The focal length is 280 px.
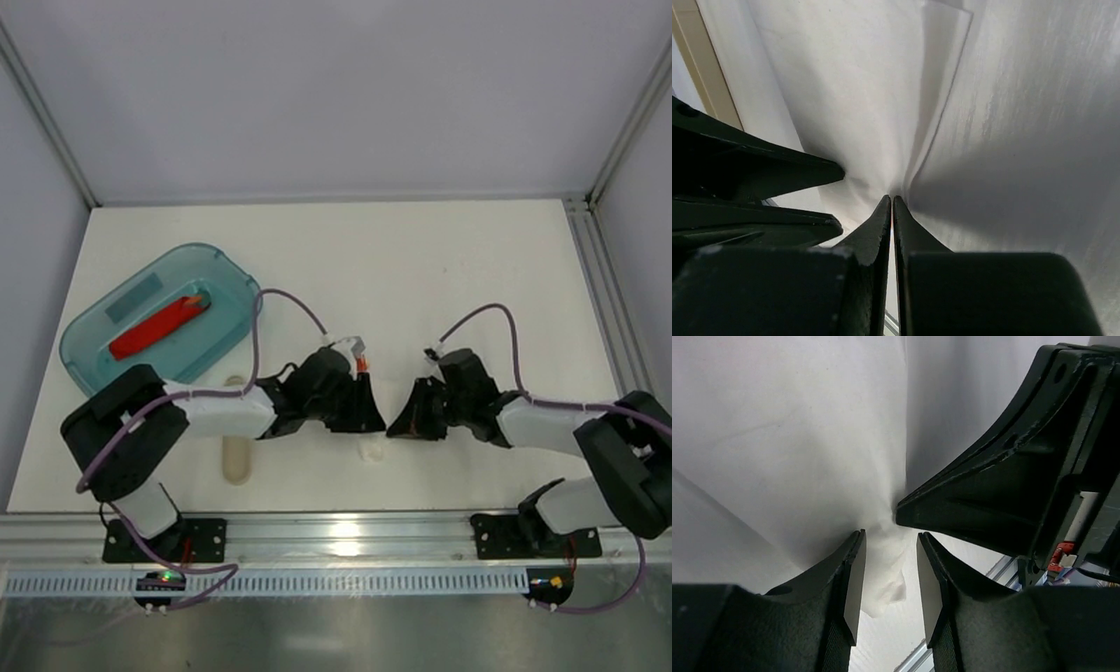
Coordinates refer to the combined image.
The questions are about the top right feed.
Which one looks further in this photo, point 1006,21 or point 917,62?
point 917,62

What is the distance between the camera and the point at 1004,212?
10.3 cm

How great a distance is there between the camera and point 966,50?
0.09 metres

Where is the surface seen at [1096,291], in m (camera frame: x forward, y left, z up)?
(0.090, -0.066, -0.041)

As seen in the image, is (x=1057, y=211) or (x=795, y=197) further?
(x=795, y=197)

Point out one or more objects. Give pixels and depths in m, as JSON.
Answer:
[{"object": "napkin", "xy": [883, 104], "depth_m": 0.124}]

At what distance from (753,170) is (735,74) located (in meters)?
0.16

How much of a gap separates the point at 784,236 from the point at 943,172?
80mm

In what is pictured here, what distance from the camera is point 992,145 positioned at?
9.5 cm

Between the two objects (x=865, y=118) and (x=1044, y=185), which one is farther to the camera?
(x=865, y=118)

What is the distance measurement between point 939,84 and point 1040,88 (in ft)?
0.11

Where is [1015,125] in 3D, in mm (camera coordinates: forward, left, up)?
(86, -37, 14)

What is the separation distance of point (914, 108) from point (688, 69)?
0.31 meters

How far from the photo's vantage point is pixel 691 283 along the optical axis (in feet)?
0.10

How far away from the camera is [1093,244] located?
8.4 centimetres

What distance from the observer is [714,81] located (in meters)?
0.28

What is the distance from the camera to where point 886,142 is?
13.3 centimetres

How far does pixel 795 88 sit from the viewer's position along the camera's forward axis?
0.18m
